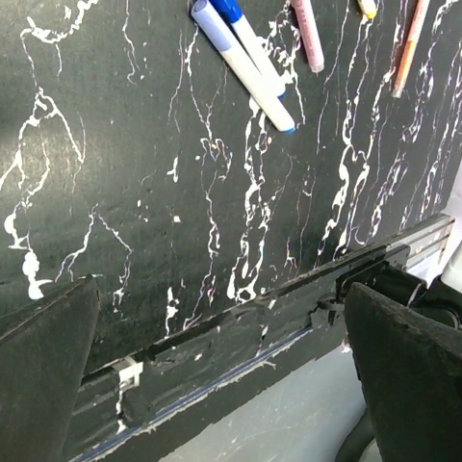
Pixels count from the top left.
Do you need to move left to be aligned with the translucent pink pen? (yes/no) no
How far into the scene is the translucent pink pen, counting from the camera? Answer in a sentence. The camera is 294 millimeters from the translucent pink pen.
